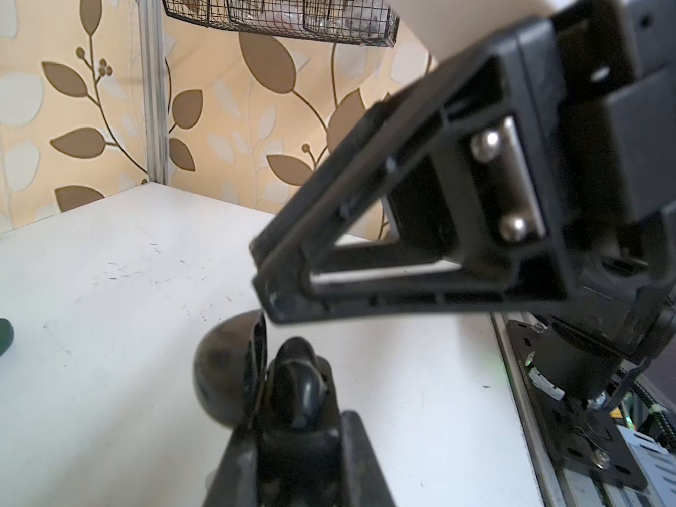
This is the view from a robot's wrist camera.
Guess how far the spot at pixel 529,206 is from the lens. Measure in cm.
~8.6 cm
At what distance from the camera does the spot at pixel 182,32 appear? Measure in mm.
~653 mm
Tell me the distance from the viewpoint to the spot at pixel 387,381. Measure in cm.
~36.3 cm
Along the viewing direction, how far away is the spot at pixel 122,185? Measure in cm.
~68.1 cm
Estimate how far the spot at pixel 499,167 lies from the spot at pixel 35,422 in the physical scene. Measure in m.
~0.351 m
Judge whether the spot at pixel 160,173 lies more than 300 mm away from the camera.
yes
